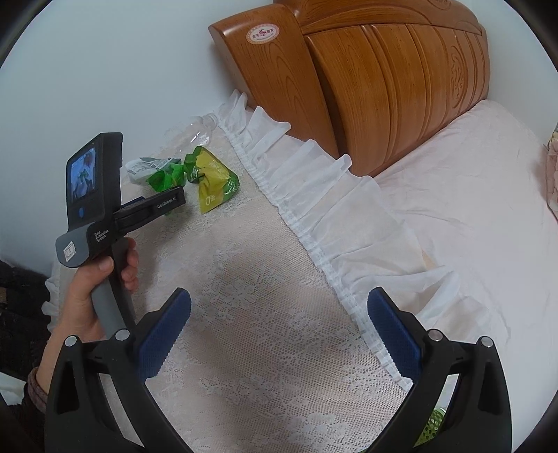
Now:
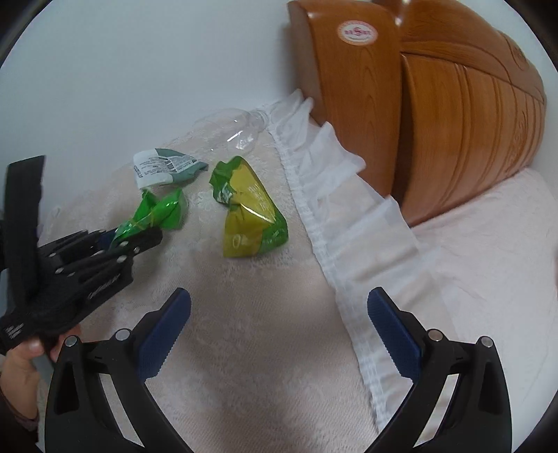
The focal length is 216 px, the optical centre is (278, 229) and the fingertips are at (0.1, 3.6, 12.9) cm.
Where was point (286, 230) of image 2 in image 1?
[237, 180]
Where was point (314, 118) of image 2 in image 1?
[251, 107]
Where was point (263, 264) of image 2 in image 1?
[228, 209]
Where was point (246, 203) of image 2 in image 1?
[208, 172]
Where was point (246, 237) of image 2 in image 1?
[213, 195]
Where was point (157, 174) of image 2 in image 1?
[145, 170]
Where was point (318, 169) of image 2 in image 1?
[256, 139]
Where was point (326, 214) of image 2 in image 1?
[266, 165]
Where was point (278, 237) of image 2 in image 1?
[233, 186]
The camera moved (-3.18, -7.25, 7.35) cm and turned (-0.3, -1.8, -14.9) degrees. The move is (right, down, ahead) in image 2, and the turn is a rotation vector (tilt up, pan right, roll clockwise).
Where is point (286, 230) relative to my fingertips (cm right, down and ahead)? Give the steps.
Match in image 1: (237, 180)
Lens distortion: small
Corrected for the turn = (237, 180) rotated by (0.3, 1.8, 14.9) degrees = (258, 171)
Shift in y = 171 − 230 = -59 px
Pixels from centre = 171 − 229 = -58 px
Depth = (focal length × move down − pixels from centre × move ahead) ÷ shift = (216 × (-7.25) − (-58) × 7.35) ÷ (-59) = (-1566 − (-426.3)) ÷ (-59) = -1139.7 ÷ (-59) = 19.3 cm
Right of the camera = (x − centre x) × depth ÷ focal length = (286 − 278) × 19.3 ÷ 216 = 0.7 cm
Down from the camera = (y − centre y) × depth ÷ focal length = (230 − 229) × 19.3 ÷ 216 = 0.1 cm
Offset = (right, down, depth) − fingertips = (0.7, 0.1, 19.3) − (0.1, 3.6, 12.9) = (0.6, -3.5, 6.4) cm
Is that point where the fingertips would close? no
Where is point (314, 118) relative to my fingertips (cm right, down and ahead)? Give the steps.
Match in image 1: (251, 107)
Lens distortion: too large to triangulate
Depth ≈ 27.2 cm
Right of the camera ≈ 5.1 cm
Down from the camera ≈ -15.6 cm
Offset = (right, down, depth) − fingertips = (5.1, -15.6, 27.2) − (0.1, 3.6, 12.9) = (5.0, -19.2, 14.3) cm
Is that point where the fingertips would close? no
